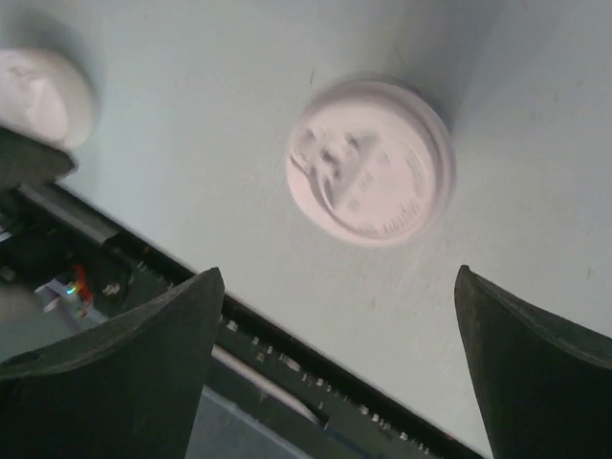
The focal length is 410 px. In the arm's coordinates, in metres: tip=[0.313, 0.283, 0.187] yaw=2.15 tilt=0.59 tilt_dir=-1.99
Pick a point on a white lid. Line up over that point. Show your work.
White lid: pixel (38, 90)
Going straight down, the gripper lands at: (385, 210)
Offset right in the image ≈ -0.342 m
Offset up in the image ≈ 0.044 m
Image right, in the arm's axes = (cos(yaw), sin(yaw)) = (cos(2.15), sin(2.15)) = (-0.547, 0.837)
Image up, in the arm's axes = (-sin(yaw), cos(yaw)) = (-0.837, -0.547)
Move = offset right × image right + offset up × image up = -0.342 × (-0.547, 0.837) + 0.044 × (-0.837, -0.547) = (0.150, -0.310) m
Goal = tip + move = (0.313, 0.283) + (0.150, -0.310) = (0.463, -0.027) m
Length of the move = √(0.150² + (-0.310)²) = 0.344 m
Lined up before the move (within 0.02 m)? 0.344 ≥ 0.02, so no
